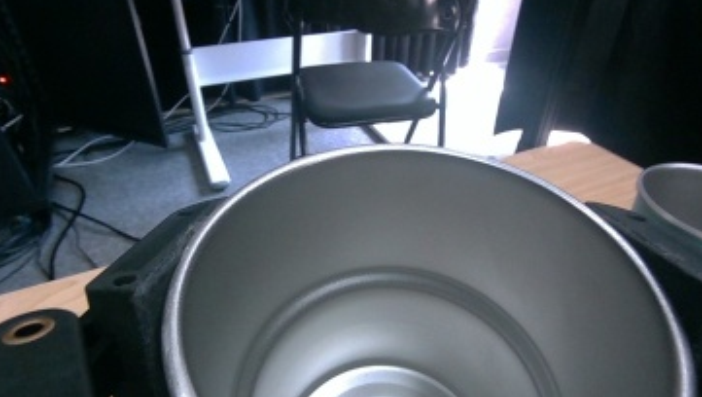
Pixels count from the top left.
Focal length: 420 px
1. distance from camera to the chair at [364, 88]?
4.0 ft
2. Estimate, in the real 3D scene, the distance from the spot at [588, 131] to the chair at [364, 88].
3.1 ft
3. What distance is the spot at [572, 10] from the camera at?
4.3 ft
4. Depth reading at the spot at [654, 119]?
4.4 ft
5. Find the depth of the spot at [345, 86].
4.0 ft
